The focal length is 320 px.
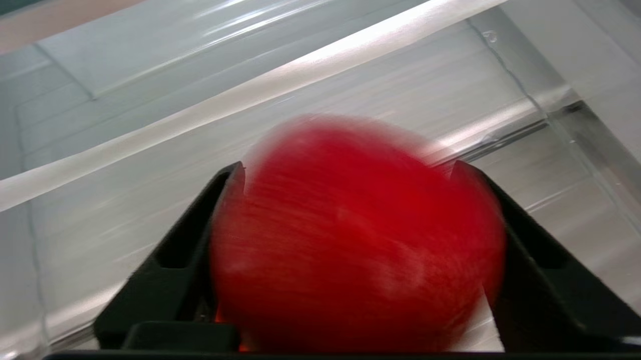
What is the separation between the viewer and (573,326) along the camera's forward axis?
0.062 meters

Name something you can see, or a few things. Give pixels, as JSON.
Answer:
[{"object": "red fruit", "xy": [355, 240]}]

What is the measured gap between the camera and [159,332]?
0.058m

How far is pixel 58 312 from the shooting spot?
0.252 m

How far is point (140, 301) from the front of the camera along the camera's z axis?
0.065m

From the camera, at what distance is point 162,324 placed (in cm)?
5.9

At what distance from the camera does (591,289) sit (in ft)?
0.227
